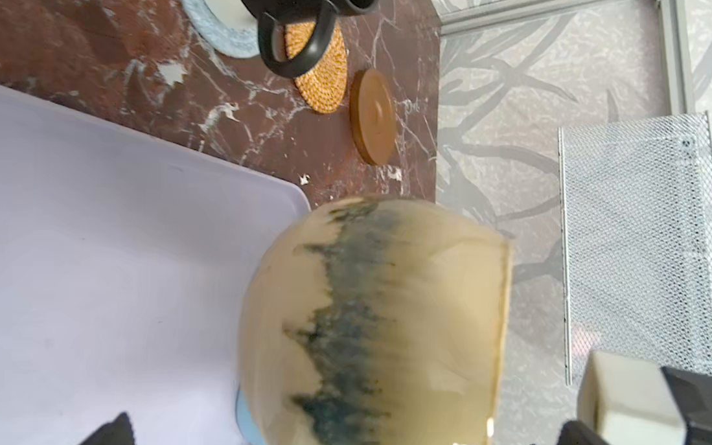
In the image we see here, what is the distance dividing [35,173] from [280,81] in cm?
21.2

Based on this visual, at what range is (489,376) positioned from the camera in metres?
0.118

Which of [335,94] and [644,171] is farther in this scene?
[644,171]

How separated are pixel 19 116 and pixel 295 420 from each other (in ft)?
0.573

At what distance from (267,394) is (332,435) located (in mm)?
25

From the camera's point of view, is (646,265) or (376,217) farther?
(646,265)

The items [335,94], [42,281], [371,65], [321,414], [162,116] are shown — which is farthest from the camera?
[371,65]

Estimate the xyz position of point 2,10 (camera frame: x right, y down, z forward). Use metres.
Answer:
(-0.158, -0.089, 0.184)

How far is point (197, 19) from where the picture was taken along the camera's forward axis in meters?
0.278

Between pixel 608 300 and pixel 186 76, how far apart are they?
0.678 metres

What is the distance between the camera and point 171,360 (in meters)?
0.265

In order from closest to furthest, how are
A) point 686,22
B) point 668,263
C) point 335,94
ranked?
point 335,94 < point 668,263 < point 686,22

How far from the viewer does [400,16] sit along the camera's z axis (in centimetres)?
62.5

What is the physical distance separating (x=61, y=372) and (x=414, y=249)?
186mm

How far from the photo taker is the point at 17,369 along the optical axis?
19.1 cm

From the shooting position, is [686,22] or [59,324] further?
[686,22]

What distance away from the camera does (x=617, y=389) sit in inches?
5.43

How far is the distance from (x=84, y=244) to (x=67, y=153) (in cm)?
4.3

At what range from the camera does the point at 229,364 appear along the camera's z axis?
1.013ft

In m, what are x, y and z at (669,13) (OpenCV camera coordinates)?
(0.498, -0.313, 0.696)

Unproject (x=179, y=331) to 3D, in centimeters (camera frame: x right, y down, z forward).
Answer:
(-11.0, 6.2, 27.0)

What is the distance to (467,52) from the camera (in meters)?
0.862

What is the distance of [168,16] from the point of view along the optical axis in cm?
26.4
